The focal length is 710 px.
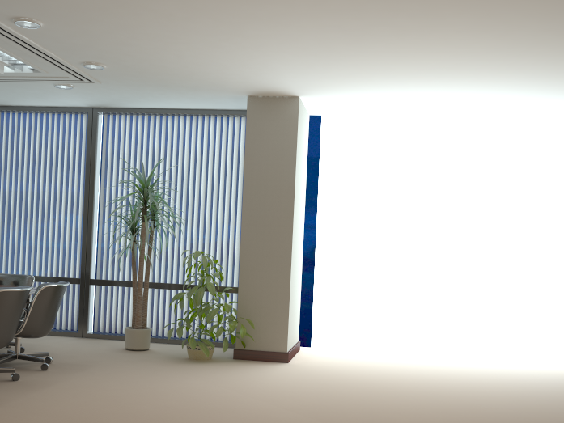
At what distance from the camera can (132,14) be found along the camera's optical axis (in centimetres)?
556

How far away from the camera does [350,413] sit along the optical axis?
566 centimetres

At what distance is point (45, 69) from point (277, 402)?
166 inches

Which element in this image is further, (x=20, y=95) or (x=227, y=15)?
(x=20, y=95)

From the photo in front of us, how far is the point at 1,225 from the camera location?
9.66 meters

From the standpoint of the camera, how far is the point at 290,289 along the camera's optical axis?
26.8 ft

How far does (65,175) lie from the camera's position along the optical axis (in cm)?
958

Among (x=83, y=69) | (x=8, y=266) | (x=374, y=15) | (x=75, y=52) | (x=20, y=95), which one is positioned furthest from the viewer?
(x=8, y=266)

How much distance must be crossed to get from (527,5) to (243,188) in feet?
13.3

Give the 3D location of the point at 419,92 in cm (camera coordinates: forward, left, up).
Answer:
(774, -147, 127)

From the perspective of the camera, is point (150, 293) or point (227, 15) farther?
point (150, 293)

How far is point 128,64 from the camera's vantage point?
7.10 metres

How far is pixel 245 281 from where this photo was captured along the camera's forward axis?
8.18 m

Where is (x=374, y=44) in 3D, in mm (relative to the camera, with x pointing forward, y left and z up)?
(6068, -771, 1390)

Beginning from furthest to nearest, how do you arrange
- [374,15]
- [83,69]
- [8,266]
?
[8,266] > [83,69] > [374,15]

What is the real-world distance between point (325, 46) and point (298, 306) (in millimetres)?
3857

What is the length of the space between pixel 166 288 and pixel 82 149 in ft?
7.20

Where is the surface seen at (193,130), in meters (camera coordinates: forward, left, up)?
(9.36, 1.15, 1.05)

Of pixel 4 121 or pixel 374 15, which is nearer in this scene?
pixel 374 15

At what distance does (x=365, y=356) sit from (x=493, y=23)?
4.78 meters

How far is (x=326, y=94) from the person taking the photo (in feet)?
26.3

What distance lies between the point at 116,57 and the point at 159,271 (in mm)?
3381

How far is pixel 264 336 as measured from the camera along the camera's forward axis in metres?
8.11
